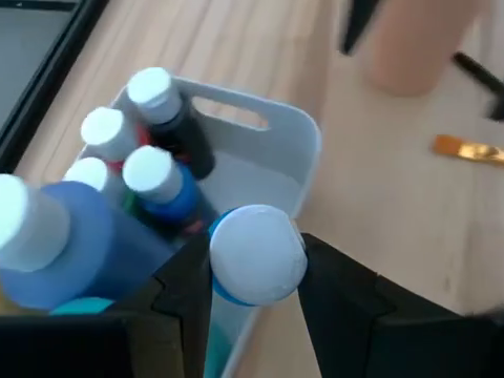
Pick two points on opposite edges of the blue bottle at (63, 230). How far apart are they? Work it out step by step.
True span ~ 4.7 cm
Endpoints: (13, 299), (94, 189)
Apparent span = sqrt((94 - 13)**2 + (299 - 189)**2) = 137 px
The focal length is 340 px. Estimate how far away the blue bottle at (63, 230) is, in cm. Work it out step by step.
Depth = focal length * true span / apparent span = 340 * 4.7 / 137 = 11.7 cm
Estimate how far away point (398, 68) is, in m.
0.253
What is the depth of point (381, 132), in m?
0.265
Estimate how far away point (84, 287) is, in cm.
11.5
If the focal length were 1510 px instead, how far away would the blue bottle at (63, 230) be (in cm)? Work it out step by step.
Depth = focal length * true span / apparent span = 1510 * 4.7 / 137 = 51.8 cm
